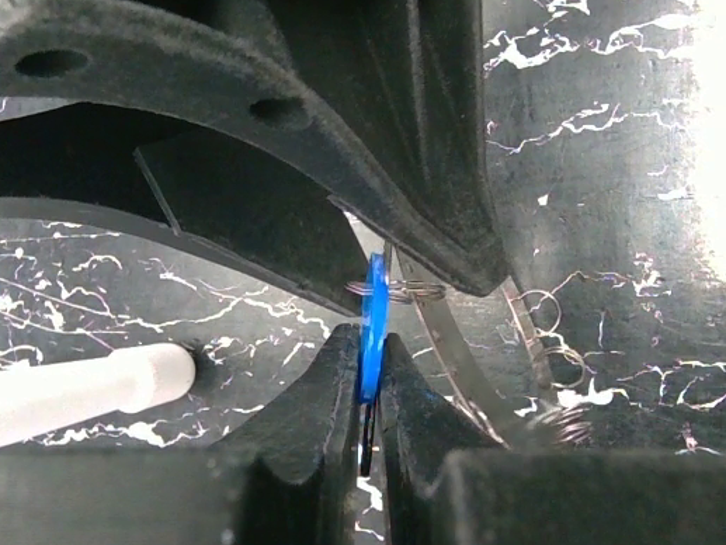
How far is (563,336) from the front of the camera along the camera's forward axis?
0.29m

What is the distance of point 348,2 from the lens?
0.12 m

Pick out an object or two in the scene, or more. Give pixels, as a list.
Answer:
- keyring (374, 326)

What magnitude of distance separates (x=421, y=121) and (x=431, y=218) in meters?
0.02

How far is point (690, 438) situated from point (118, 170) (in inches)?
10.53

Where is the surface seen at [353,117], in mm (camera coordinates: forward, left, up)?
(114, 2, 29)

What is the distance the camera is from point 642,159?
0.918ft

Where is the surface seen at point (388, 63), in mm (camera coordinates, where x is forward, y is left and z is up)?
(121, -5, 42)

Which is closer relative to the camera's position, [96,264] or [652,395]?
[652,395]

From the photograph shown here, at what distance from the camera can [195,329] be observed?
36.9 centimetres

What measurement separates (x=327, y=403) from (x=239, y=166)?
0.08 m

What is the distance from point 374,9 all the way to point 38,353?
0.38m

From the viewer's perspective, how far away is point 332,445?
7.7 cm

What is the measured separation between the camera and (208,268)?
0.36m

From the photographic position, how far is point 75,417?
283mm

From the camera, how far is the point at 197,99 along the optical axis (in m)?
0.09

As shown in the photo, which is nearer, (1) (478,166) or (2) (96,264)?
(1) (478,166)
